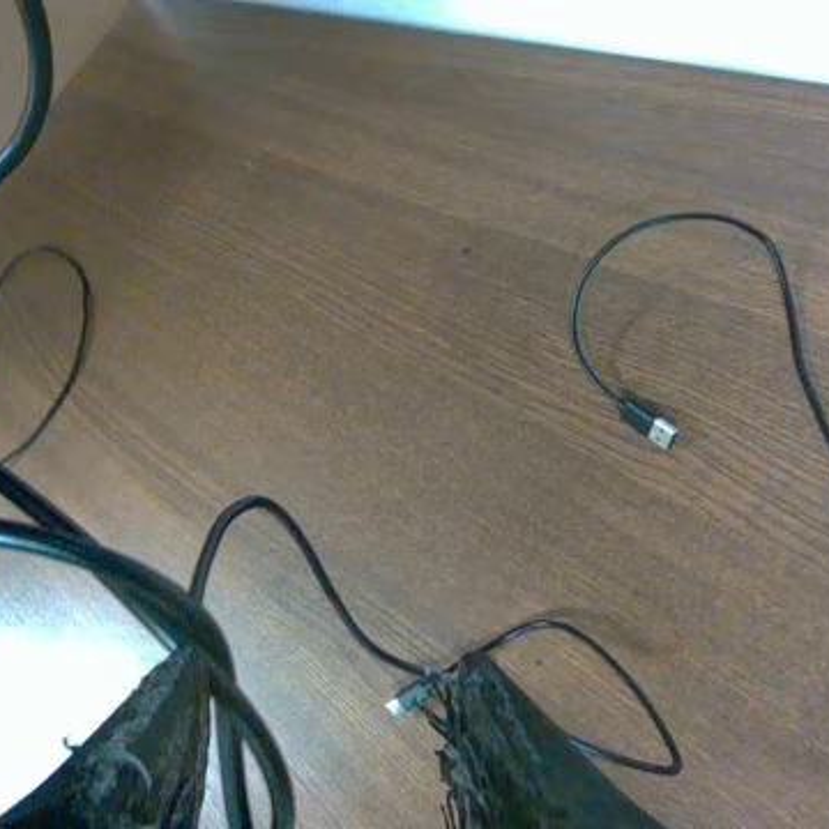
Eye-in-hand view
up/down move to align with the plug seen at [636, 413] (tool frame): down: 9.2 centimeters
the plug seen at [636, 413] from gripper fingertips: 33.8 centimeters
